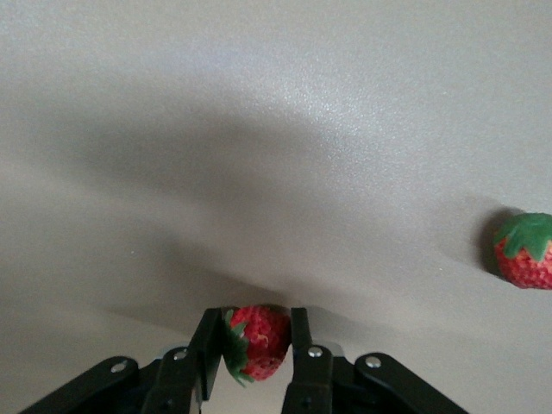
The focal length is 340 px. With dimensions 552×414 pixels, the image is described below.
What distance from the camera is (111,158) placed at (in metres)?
0.142

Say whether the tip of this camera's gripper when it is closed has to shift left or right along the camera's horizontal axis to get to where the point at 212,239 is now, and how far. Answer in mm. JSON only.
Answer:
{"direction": "left", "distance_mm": 19}

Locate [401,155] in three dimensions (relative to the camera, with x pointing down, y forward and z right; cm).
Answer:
(-2.3, 14.3, 5.3)

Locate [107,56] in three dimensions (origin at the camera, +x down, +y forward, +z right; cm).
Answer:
(-6.1, 13.3, -6.9)

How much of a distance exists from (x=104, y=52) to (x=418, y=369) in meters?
0.203

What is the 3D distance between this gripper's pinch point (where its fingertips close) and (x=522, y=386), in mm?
138

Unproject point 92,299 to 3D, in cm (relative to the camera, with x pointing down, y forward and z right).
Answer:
(4.3, 15.6, -8.7)

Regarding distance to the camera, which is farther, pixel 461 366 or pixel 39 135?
pixel 461 366

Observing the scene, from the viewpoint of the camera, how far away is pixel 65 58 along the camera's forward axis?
0.435ft

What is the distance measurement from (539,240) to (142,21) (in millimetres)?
180

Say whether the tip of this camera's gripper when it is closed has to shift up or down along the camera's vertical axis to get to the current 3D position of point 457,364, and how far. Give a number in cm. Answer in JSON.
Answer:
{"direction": "down", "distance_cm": 1.8}

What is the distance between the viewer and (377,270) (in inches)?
6.08

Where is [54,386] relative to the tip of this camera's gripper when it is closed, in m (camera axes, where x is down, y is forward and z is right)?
(0.030, 0.002, -0.101)

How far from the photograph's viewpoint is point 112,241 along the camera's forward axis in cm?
15.0

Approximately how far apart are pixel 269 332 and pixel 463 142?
0.116 metres

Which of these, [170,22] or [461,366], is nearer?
[170,22]

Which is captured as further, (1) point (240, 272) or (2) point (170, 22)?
(1) point (240, 272)

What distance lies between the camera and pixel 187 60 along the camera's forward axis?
0.134 m

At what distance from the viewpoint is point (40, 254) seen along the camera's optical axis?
5.94 inches

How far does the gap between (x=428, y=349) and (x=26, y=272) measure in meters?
0.195

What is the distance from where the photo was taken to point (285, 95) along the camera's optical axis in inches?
5.41

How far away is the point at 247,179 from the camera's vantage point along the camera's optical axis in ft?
0.475

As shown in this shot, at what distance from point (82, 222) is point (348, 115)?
0.125 m

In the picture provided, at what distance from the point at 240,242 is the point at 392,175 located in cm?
7.4

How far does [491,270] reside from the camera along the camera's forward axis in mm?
155
